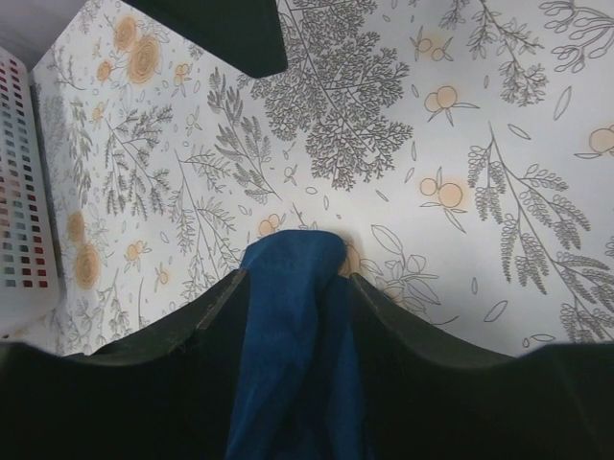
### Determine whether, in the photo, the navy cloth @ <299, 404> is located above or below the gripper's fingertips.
Below

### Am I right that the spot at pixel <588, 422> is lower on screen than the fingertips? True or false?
True

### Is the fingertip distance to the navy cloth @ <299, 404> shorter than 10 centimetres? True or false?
True

